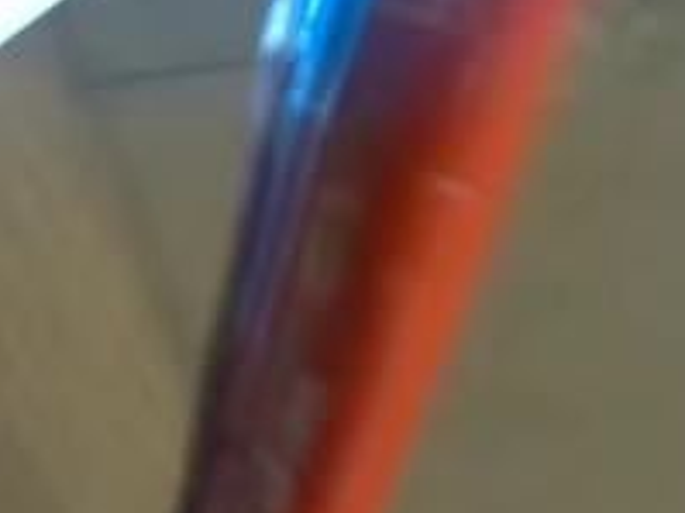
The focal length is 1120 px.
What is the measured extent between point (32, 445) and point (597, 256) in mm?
126

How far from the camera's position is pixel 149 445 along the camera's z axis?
0.860ft

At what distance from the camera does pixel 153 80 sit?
266 millimetres

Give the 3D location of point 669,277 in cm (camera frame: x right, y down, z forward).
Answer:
(6.8, 0.5, 24.4)

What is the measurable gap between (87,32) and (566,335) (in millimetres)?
127

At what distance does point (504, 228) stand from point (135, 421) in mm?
95

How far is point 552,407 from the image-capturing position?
0.268 m

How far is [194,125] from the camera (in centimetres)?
28.2

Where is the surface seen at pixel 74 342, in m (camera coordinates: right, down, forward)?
(-0.058, 0.019, 0.236)

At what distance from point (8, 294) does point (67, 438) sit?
0.117 feet

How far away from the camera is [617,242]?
0.798 ft

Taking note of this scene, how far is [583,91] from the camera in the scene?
0.228 meters

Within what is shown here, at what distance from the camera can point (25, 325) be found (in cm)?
22.2

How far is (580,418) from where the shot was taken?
267 millimetres

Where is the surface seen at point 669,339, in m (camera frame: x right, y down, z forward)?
(0.070, 0.018, 0.252)

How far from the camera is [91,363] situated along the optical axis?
0.792ft
